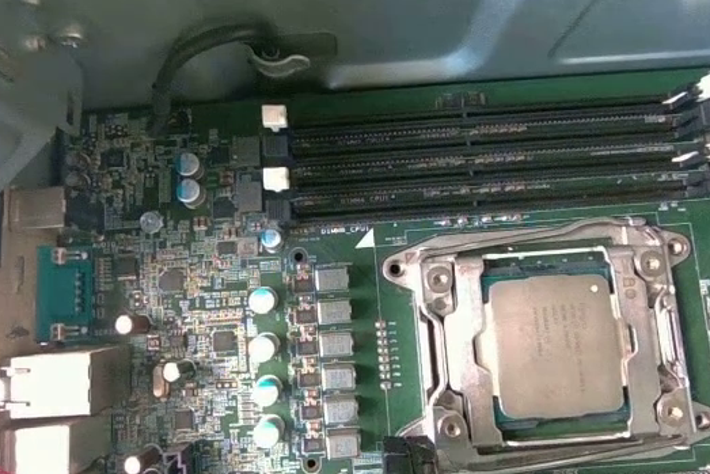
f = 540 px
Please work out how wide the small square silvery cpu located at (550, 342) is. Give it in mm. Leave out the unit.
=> 38
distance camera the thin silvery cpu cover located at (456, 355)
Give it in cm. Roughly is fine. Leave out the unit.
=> 17
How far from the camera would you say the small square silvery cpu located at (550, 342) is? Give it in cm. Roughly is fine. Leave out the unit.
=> 17
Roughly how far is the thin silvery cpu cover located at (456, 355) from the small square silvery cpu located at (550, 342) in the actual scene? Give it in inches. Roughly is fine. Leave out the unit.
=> 1
